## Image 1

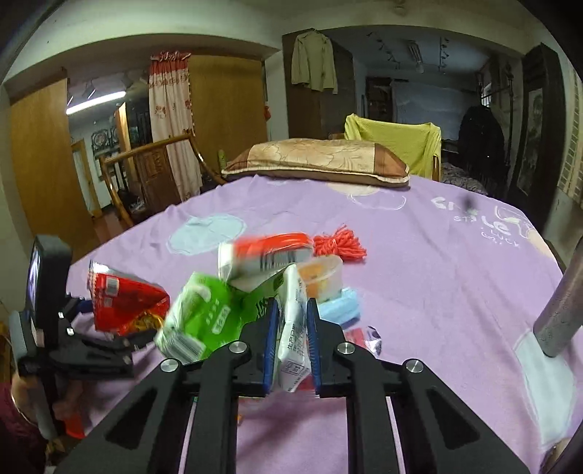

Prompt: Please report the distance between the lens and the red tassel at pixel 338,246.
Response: 29.5 centimetres

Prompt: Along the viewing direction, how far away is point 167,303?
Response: 23.4 centimetres

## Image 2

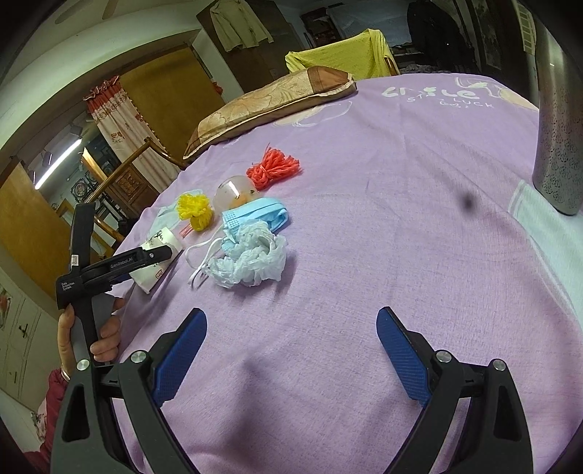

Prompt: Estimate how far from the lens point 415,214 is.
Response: 16.2 centimetres

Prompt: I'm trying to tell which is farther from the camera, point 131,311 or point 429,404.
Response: point 131,311

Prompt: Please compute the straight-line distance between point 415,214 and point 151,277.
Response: 30.7 centimetres

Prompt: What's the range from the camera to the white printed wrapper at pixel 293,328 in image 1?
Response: 10.7 centimetres

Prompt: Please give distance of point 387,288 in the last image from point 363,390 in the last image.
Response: 6.7 centimetres

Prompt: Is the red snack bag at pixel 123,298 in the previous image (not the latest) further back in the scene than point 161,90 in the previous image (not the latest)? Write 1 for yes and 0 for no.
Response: 0

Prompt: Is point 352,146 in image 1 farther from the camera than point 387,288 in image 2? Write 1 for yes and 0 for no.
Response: 1

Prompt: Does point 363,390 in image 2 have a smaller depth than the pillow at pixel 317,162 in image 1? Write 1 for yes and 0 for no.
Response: 1

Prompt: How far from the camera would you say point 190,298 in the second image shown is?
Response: 21.4 centimetres

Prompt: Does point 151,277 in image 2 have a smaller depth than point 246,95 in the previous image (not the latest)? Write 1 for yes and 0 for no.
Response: 1

